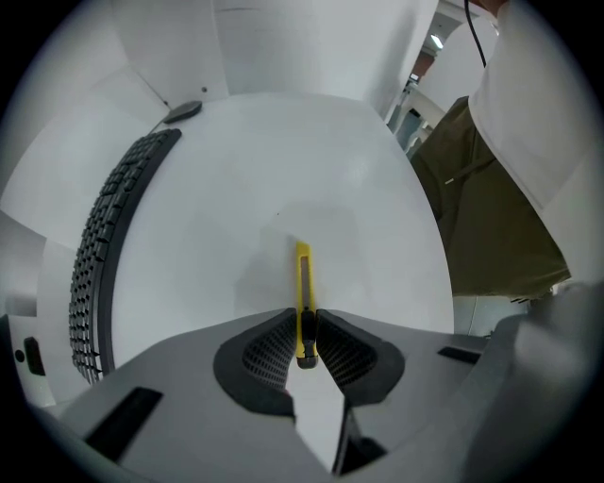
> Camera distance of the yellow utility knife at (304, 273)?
11.4 cm
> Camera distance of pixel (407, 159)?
19.1 cm
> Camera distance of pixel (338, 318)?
8.6 cm
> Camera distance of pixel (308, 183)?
15.1 cm
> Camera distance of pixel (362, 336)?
6.1 cm
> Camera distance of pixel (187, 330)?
9.2 cm
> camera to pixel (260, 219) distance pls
13.2 cm
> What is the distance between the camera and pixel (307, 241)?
12.9 cm
